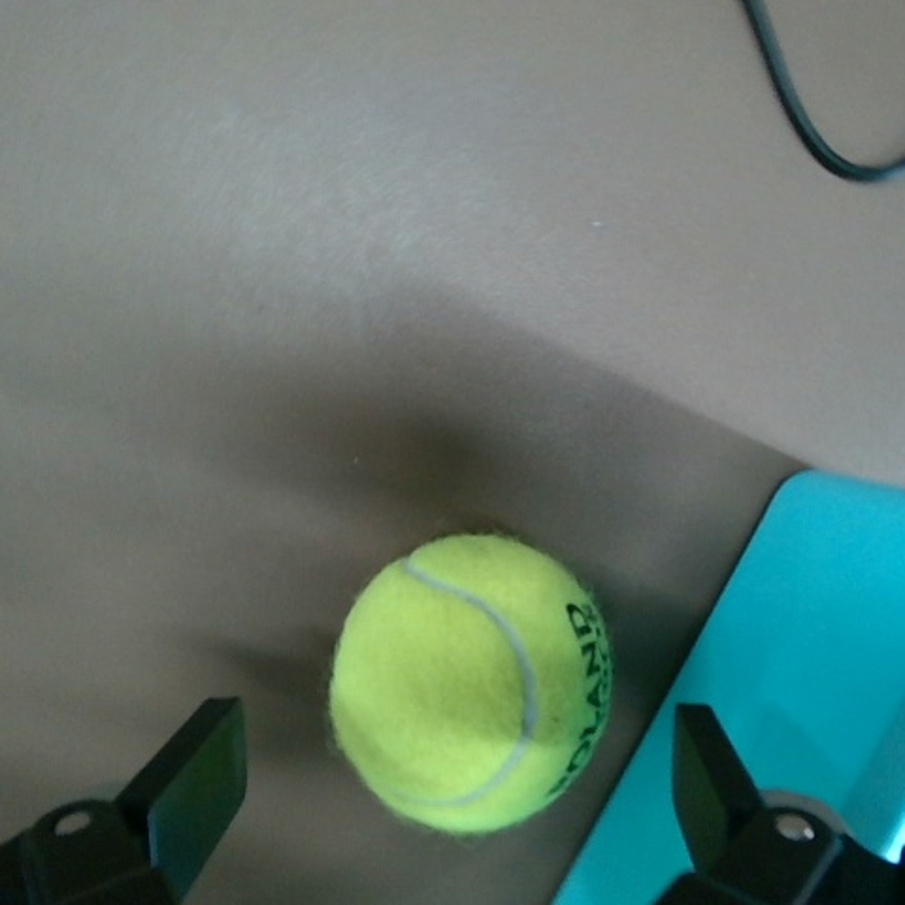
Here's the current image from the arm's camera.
Q: Should the blue bin near (900,660) go left or right, in this view, to end up in line with the gripper?
[A] left [B] right
A: [A]
Q: Relative to the blue bin near (900,660), which way is the yellow-green tennis ball near (468,692) in the photo: right or left?
[A] left [B] right
A: [A]
Q: Hey, if I want the gripper to line up with the yellow-green tennis ball near (468,692), should it head down or up in the picture?
[A] up [B] down
A: [A]
